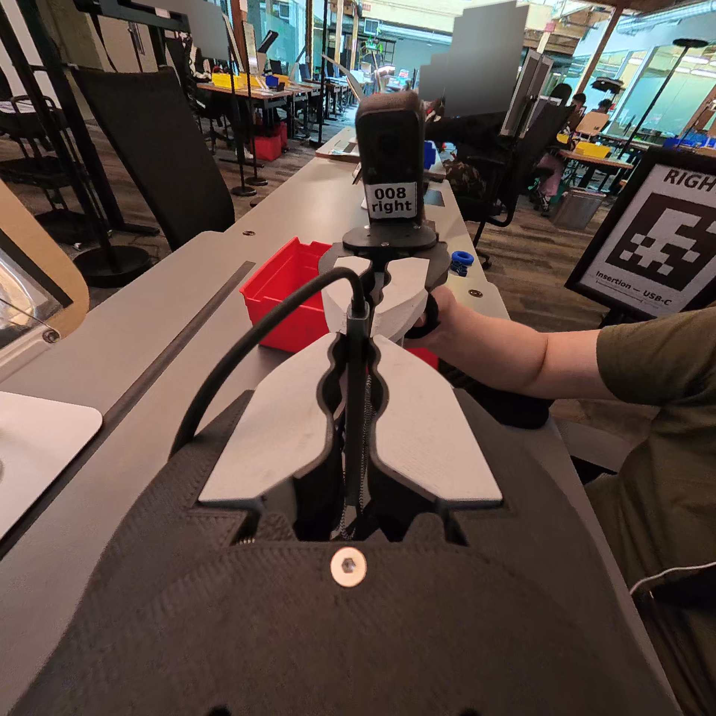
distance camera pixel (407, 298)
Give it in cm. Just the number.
16.9
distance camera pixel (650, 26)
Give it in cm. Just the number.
451.8
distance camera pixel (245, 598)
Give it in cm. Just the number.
4.6
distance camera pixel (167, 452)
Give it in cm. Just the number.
34.0
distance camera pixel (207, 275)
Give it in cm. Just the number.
61.8
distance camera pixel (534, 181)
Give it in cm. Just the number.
412.3
